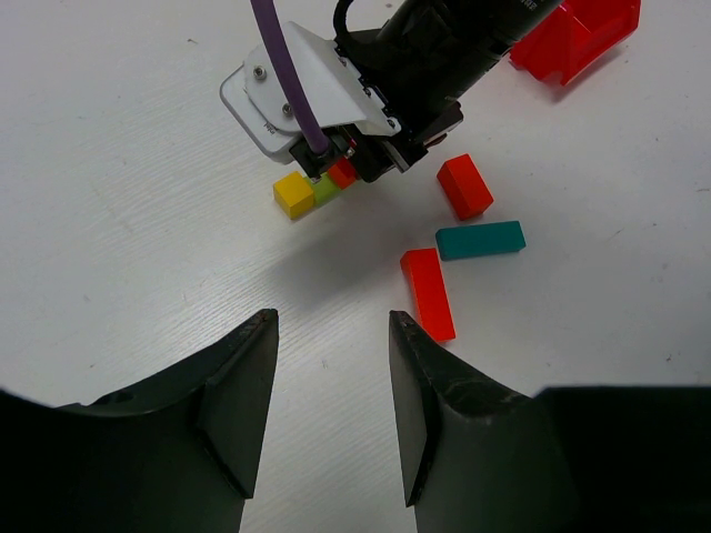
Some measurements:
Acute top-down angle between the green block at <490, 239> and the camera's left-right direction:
10 degrees
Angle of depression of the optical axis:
71 degrees
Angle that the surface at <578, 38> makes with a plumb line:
39 degrees
